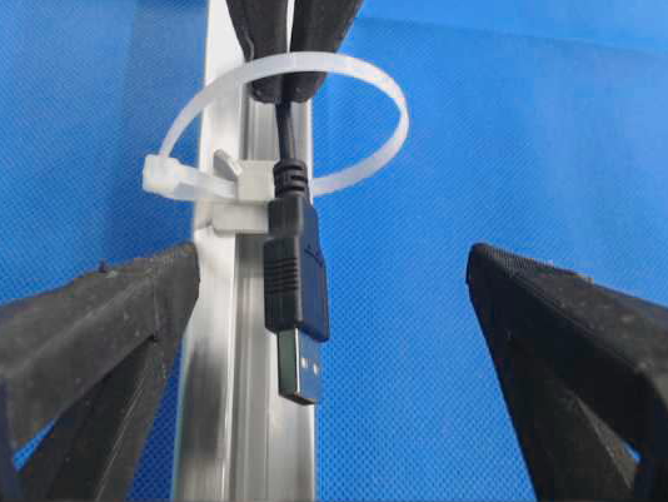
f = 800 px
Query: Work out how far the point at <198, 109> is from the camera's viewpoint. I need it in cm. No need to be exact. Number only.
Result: 16
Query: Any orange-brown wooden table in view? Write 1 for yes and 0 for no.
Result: 0
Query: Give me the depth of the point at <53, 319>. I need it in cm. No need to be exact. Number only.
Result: 10
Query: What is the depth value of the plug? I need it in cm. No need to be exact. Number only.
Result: 14
